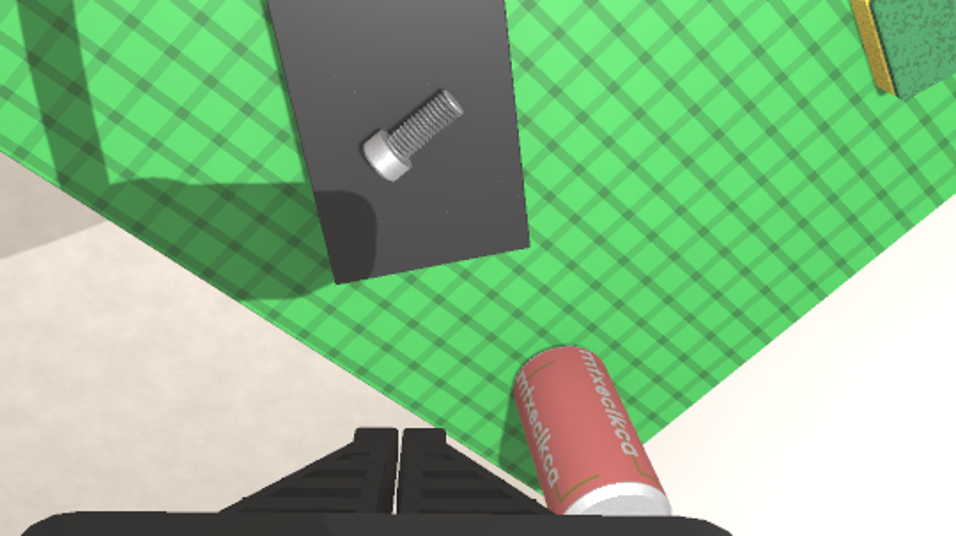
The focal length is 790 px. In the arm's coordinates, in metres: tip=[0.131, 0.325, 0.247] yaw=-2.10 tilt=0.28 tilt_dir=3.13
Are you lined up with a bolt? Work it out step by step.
Bolt: at (409, 137)
Where the gripper would land: (359, 75)
Error right in the picture ~ 0.023 m
Error up in the picture ~ -0.028 m
Picture right, in the arm's axes = (cos(yaw), sin(yaw)) = (cos(-2.10), sin(-2.10)) = (-0.505, -0.863)
Picture up, in the arm's axes = (-sin(yaw), cos(yaw)) = (0.863, -0.505)
Move = error right * picture right + error up * picture up = 0.023 * (-0.505, -0.863) + (-0.028) * (0.863, -0.505) = (-0.036, -0.006) m
Goal = tip + move = (0.131, 0.325) + (-0.036, -0.006) = (0.095, 0.319) m
Distance to move = sqrt((-0.036)**2 + (-0.006)**2) = 0.036 m
Lined up (within 0.02 m)? 0.036 >= 0.02, so no
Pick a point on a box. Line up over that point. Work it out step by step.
Box: at (383, 76)
Where the gripper would land: (359, 75)
Error right in the picture ~ 0.012 m
Error up in the picture ~ -0.002 m
Picture right, in the arm's axes = (cos(yaw), sin(yaw)) = (cos(-2.10), sin(-2.10)) = (-0.505, -0.863)
Picture up, in the arm's axes = (-sin(yaw), cos(yaw)) = (0.863, -0.505)
Move = error right * picture right + error up * picture up = 0.012 * (-0.505, -0.863) + (-0.002) * (0.863, -0.505) = (-0.008, -0.009) m
Goal = tip + move = (0.131, 0.325) + (-0.008, -0.009) = (0.123, 0.316) m
Distance to move = sqrt((-0.008)**2 + (-0.009)**2) = 0.012 m
Lined up before moving (within 0.02 m)? 0.012 < 0.02, so yes
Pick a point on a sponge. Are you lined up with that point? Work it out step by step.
Sponge: at (940, 6)
Where the gripper would land: (359, 75)
Error right in the picture ~ 0.318 m
Error up in the picture ~ 0.025 m
Picture right, in the arm's axes = (cos(yaw), sin(yaw)) = (cos(-2.10), sin(-2.10)) = (-0.505, -0.863)
Picture up, in the arm's axes = (-sin(yaw), cos(yaw)) = (0.863, -0.505)
Move = error right * picture right + error up * picture up = 0.318 * (-0.505, -0.863) + 0.025 * (0.863, -0.505) = (-0.139, -0.287) m
Goal = tip + move = (0.131, 0.325) + (-0.139, -0.287) = (-0.008, 0.038) m
Distance to move = sqrt((-0.139)**2 + (-0.287)**2) = 0.319 m
Lined up (within 0.02 m)? 0.319 >= 0.02, so no
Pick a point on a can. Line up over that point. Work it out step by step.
Can: at (585, 437)
Where the gripper would land: (359, 75)
Error right in the picture ~ 0.119 m
Error up in the picture ~ -0.207 m
Picture right, in the arm's axes = (cos(yaw), sin(yaw)) = (cos(-2.10), sin(-2.10)) = (-0.505, -0.863)
Picture up, in the arm's axes = (-sin(yaw), cos(yaw)) = (0.863, -0.505)
Move = error right * picture right + error up * picture up = 0.119 * (-0.505, -0.863) + (-0.207) * (0.863, -0.505) = (-0.239, 0.002) m
Goal = tip + move = (0.131, 0.325) + (-0.239, 0.002) = (-0.108, 0.327) m
Distance to move = sqrt((-0.239)**2 + 0.002**2) = 0.239 m
Lined up before moving (within 0.02 m)? 0.239 >= 0.02, so no
